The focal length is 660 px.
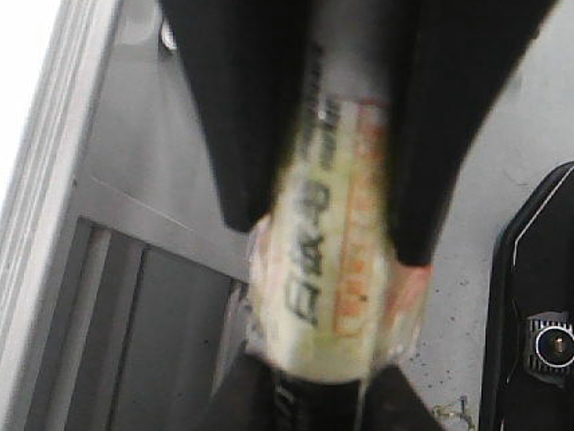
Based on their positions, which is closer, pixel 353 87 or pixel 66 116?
pixel 353 87

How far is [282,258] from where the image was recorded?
0.091 metres

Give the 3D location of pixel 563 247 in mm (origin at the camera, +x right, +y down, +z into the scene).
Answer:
(353, 41, 834)

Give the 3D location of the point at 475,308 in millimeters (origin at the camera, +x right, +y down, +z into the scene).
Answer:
(277, 136, 966)

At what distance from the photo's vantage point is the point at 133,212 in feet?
1.165

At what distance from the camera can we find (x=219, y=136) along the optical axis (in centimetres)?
8.4

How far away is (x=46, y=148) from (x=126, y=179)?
0.430 ft

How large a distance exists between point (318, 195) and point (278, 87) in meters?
0.015

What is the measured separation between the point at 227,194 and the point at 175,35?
0.94 inches

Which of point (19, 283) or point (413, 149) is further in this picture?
point (19, 283)

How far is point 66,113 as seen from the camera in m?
0.224

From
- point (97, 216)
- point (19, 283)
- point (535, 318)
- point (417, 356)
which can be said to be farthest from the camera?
point (417, 356)

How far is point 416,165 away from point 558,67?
1.056 metres

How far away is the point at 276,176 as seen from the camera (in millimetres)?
89

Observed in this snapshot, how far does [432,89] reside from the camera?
69 mm

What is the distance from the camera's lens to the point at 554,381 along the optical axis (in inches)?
30.83

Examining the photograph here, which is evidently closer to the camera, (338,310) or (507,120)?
(338,310)

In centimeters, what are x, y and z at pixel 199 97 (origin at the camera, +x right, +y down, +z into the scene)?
(-1.1, -1.4, 8.0)

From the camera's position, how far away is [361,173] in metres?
0.083

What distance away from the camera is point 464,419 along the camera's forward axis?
934mm

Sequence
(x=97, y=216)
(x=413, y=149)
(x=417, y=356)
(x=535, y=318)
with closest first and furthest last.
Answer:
(x=413, y=149) → (x=97, y=216) → (x=535, y=318) → (x=417, y=356)

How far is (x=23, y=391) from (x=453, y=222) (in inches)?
33.68

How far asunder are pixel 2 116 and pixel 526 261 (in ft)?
2.478
